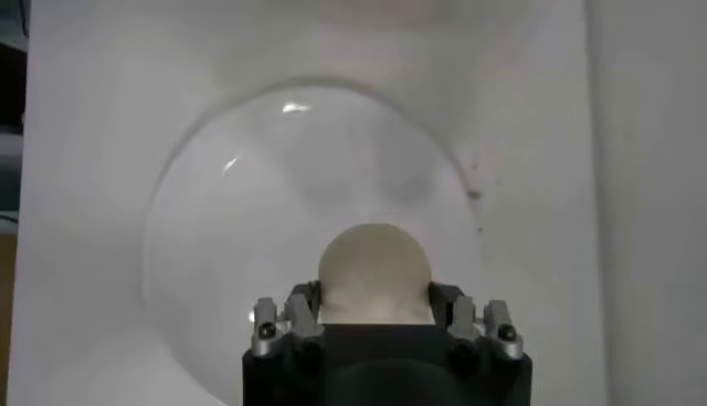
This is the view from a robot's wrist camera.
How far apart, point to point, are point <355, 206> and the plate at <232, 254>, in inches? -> 4.6
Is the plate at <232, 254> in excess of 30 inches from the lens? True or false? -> False
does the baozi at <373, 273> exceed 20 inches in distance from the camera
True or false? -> False
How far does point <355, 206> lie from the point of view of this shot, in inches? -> 13.4
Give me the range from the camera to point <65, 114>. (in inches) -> 12.5
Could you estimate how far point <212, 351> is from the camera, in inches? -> 12.4
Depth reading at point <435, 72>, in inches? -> 14.1
